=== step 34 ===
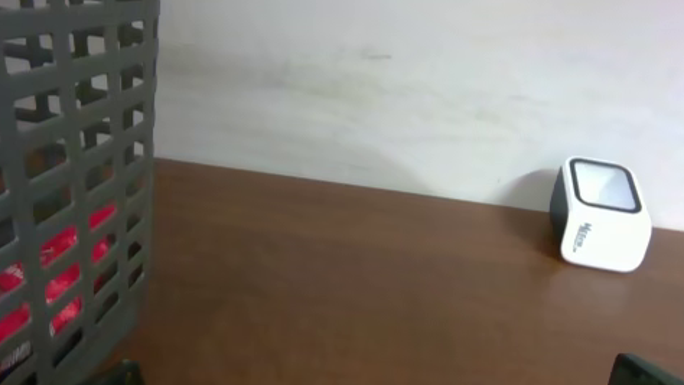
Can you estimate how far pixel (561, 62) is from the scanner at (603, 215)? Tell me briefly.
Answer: Around 0.194 m, point to point.
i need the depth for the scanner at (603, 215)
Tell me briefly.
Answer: Roughly 0.479 m.
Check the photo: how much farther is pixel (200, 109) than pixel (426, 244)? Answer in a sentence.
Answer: My estimate is 0.128 m.
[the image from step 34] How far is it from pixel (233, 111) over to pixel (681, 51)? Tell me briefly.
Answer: Roughly 0.553 m.
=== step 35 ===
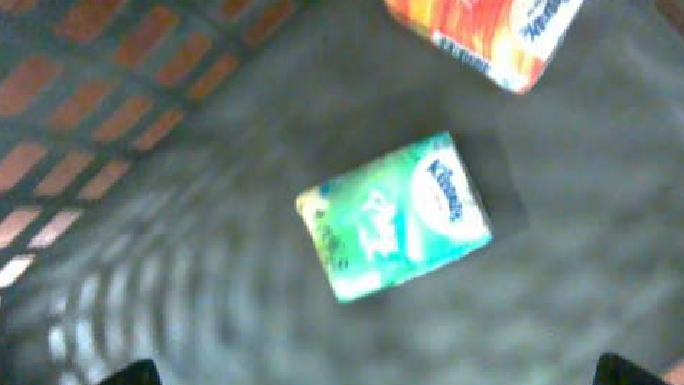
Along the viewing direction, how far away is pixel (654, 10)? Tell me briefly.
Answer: 0.186 m or so.
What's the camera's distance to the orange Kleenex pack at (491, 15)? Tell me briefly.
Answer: About 0.190 m from the camera.
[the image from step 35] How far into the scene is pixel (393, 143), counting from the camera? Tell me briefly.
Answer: 0.227 m.
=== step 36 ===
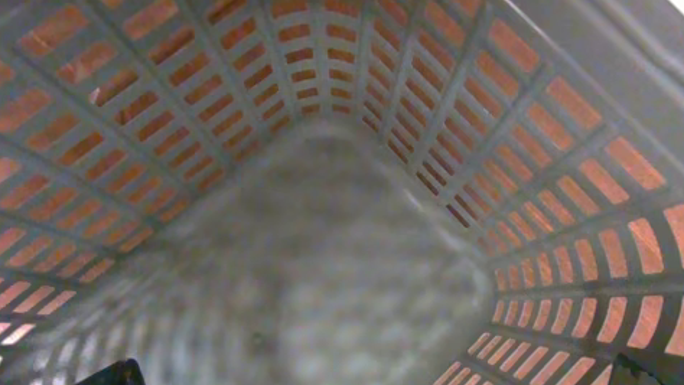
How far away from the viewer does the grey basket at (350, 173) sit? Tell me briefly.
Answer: About 0.398 m from the camera.
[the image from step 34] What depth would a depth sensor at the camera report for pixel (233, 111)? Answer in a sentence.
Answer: It's roughly 0.634 m from the lens.
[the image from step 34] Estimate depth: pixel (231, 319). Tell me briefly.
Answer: About 0.379 m from the camera.
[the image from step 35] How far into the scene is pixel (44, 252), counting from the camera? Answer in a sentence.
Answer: That's 0.246 m.
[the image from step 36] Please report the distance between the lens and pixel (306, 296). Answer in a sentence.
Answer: It's roughly 0.375 m from the lens.
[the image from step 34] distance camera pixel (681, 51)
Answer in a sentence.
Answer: I'd say 0.521 m.
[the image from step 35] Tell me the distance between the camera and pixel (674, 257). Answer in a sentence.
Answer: It's roughly 0.202 m from the lens.
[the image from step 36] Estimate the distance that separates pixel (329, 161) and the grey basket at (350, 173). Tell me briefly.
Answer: roughly 0.020 m
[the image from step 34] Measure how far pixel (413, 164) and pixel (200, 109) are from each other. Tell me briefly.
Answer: Roughly 0.291 m in a straight line.
